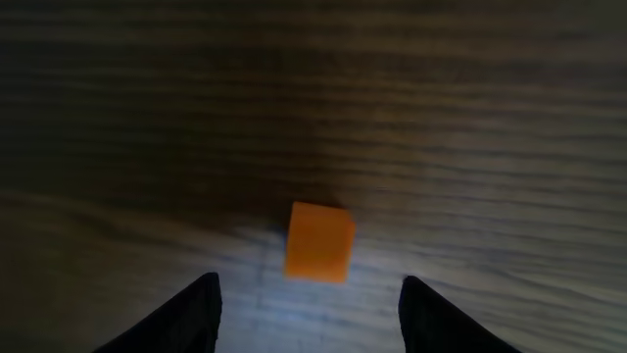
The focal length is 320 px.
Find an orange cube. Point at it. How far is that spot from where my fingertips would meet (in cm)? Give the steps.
Where the fingertips would meet: at (308, 294), depth: about 9.7 cm
Orange cube: at (320, 225), depth: about 13.2 cm
Ahead = object depth - fingertip depth = 13.2 - 9.7 = 3.5 cm
Right of the fingertips: about 0.5 cm
Down from the fingertips: about -1.6 cm
Total distance = sqrt(ahead^2 + right^2 + down^2) = sqrt(3.5^2 + 0.5^2 + (-1.6)^2) = 3.9 cm
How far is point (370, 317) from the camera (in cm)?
16.4
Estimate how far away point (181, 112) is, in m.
0.150
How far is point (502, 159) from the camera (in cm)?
15.8
